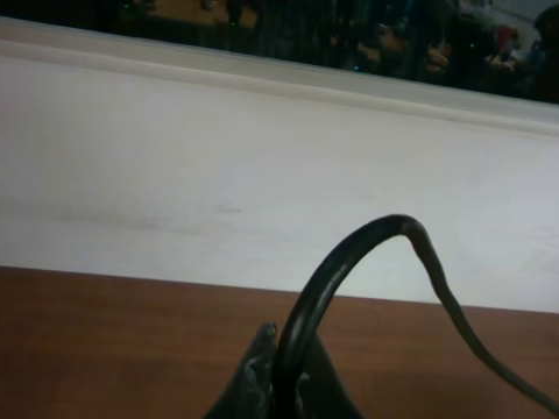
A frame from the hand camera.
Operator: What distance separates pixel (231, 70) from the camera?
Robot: 46.8 centimeters
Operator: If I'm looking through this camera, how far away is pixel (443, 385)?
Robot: 58.2 centimeters
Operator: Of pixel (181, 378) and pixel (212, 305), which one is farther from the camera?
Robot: pixel (212, 305)
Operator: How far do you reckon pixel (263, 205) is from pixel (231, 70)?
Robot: 20.4 centimeters
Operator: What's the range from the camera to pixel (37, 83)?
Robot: 47.3 centimeters
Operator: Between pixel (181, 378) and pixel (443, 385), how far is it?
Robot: 40.1 centimeters
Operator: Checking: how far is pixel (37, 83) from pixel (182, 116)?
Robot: 17.6 centimeters
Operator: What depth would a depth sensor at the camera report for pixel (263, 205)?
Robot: 58.3 centimeters
